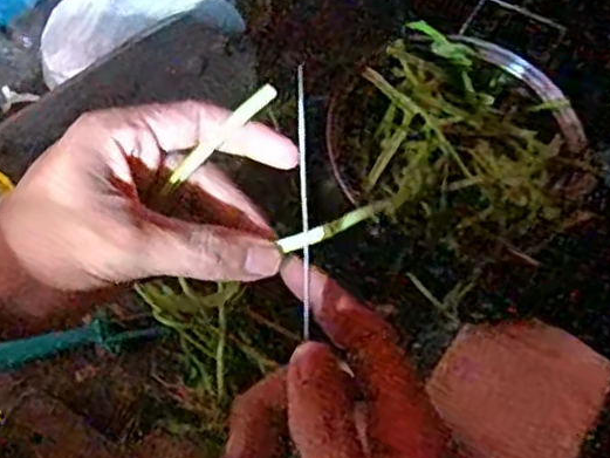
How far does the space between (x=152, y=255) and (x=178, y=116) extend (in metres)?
0.066

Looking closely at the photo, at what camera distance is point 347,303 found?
1.980 ft

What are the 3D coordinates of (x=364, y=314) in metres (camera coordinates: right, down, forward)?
(0.037, 0.060, 0.605)

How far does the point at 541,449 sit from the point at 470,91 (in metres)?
0.257

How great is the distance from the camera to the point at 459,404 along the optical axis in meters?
0.629

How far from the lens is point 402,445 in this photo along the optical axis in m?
0.611

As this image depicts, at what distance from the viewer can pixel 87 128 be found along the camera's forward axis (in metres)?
0.314

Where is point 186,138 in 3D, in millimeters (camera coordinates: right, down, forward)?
(-51, -39, 335)

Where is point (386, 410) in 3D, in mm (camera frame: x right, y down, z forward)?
(52, 128, 611)

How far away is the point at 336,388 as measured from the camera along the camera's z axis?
606 mm

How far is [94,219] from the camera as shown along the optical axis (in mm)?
296

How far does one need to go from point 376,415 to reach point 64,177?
0.371 m

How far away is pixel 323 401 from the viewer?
1.976ft

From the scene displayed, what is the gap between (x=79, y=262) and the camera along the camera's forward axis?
0.293m

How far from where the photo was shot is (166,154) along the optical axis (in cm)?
33.9
